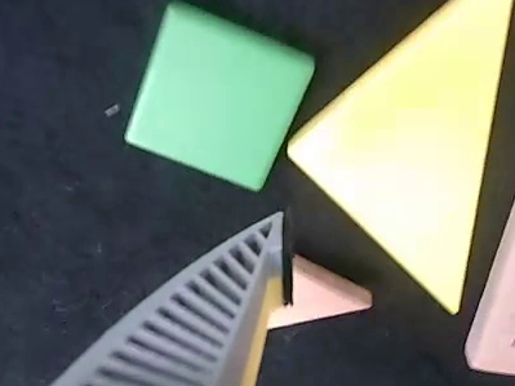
Would shifting the small pale wooden triangle at (322, 294) a little to the right in the picture bring it closer to the large yellow triangle at (418, 169) there? Answer: yes
Which would a vertical shutter slit moving right-to-left across the frame expose first, the green square at (218, 94) or the large yellow triangle at (418, 169)? Answer: the large yellow triangle
Working leftmost-first in the camera view, which should be grasped before the other, the small pale wooden triangle at (322, 294) or the green square at (218, 94)? Answer: the green square
When a scanner sweeps this picture from top to bottom, does it reach the green square at (218, 94) later than the large yellow triangle at (418, 169)? Answer: no
